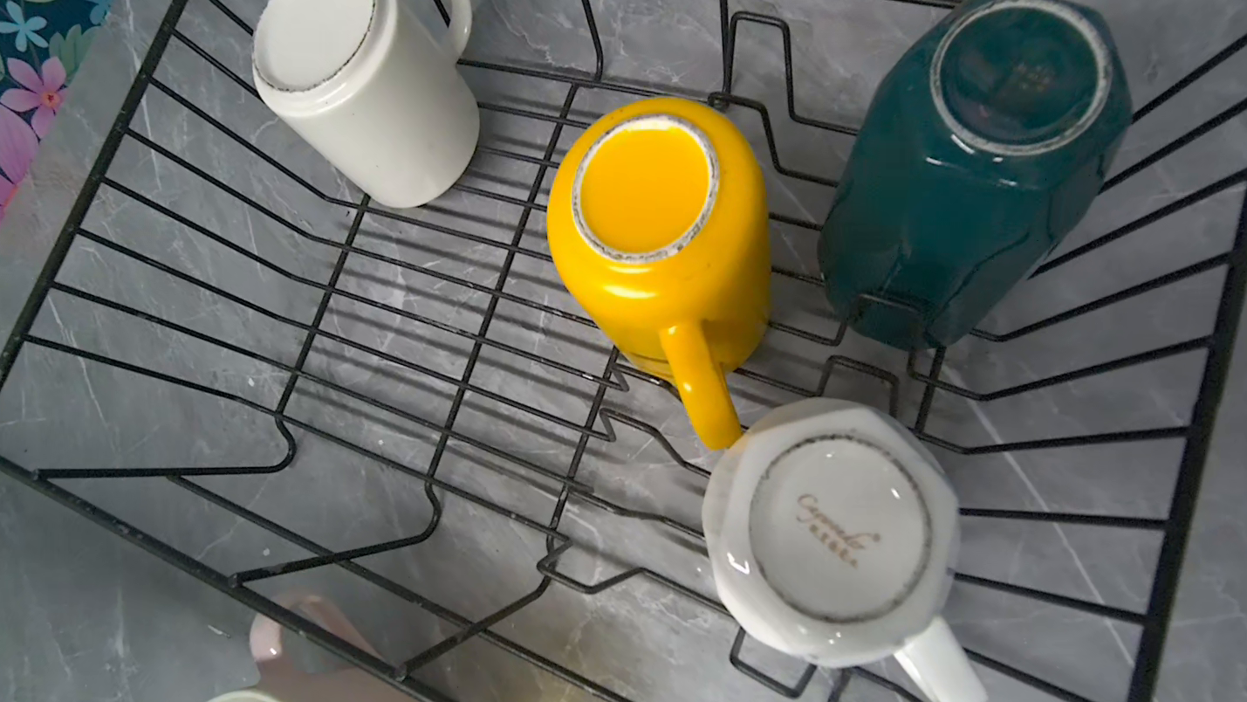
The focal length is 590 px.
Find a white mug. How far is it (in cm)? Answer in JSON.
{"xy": [831, 501], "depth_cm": 15.6}
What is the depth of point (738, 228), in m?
0.19
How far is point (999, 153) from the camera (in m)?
0.16
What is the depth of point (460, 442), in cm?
33.4
